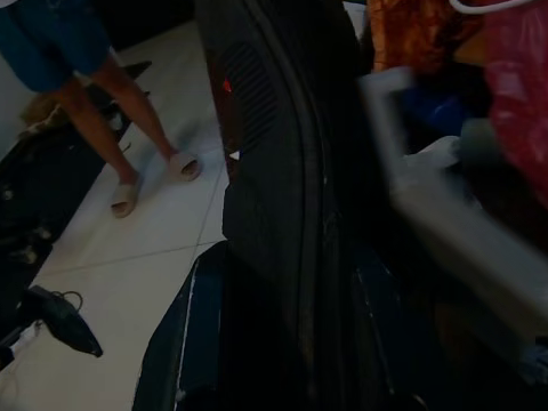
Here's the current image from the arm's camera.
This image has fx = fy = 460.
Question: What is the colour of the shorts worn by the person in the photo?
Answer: The shorts are blue.

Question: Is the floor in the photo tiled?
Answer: Yes, the floor is tiled.

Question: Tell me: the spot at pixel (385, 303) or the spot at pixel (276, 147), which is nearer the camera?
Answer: The spot at pixel (385, 303).

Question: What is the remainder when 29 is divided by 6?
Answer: The remainder is 5.

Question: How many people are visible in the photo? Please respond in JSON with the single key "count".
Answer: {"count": 1}

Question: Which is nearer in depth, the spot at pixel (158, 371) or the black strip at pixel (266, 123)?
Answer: The spot at pixel (158, 371).

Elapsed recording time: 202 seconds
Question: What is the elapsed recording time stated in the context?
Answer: The elapsed recording time is 202 seconds.

